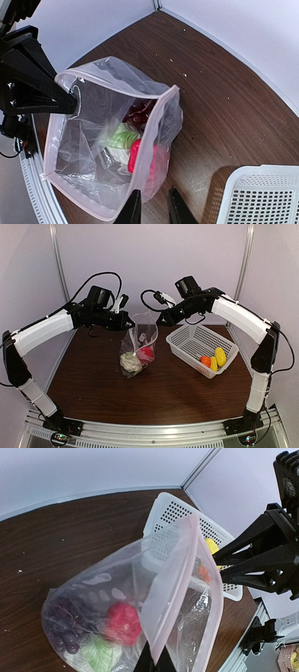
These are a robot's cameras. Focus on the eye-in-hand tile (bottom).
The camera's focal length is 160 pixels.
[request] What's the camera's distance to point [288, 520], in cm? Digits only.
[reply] 12.0
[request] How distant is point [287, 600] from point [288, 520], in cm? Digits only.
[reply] 70.6
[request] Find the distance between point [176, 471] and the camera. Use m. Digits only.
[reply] 0.628
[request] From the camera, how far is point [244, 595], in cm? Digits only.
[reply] 60.9
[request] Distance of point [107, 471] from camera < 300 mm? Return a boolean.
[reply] False
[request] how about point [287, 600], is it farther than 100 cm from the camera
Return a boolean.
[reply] False
